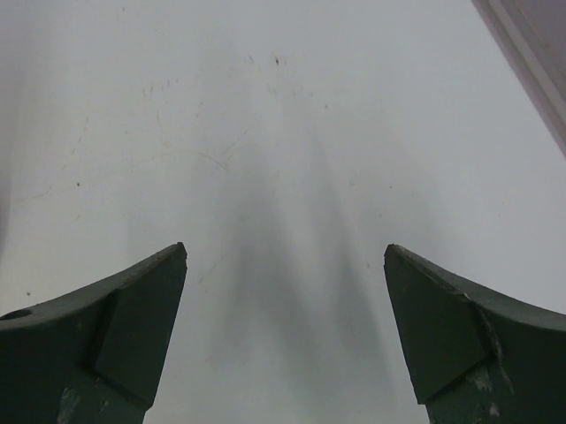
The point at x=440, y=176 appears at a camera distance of 239 millimeters.
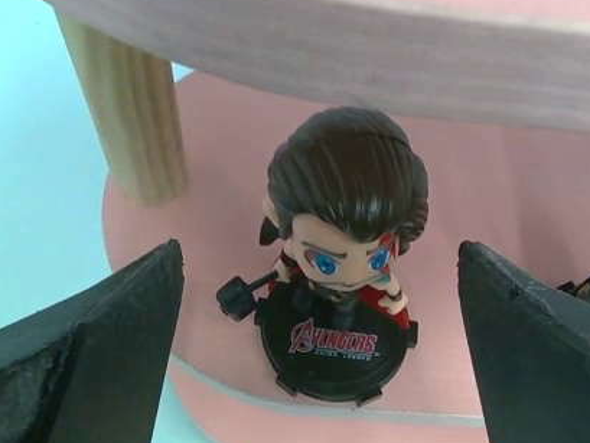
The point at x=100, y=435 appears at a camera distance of 101 millimeters.
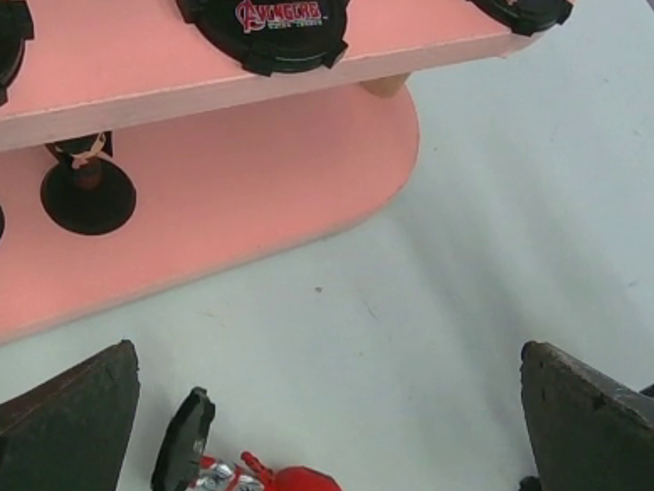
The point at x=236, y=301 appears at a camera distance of 381 millimeters.
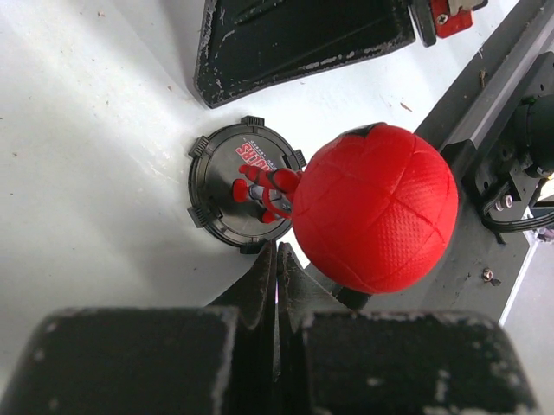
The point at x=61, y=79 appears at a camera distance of 113 millimeters.
